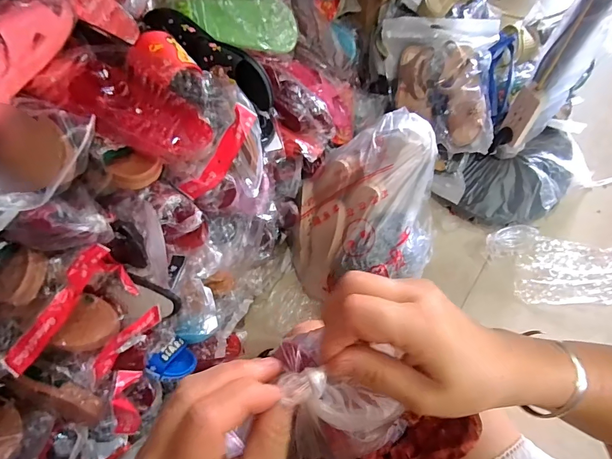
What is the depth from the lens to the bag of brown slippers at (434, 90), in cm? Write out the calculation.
Opposite edges: (449, 19), (450, 154)
Real size across the line of sight ≈ 33.5 cm
Apparent size = √((450 - 449)² + (154 - 19)²) = 135 px
Focal length ≈ 370 px
Depth = focal length · real size / apparent size = 370 · 33.5 / 135 = 91.8 cm
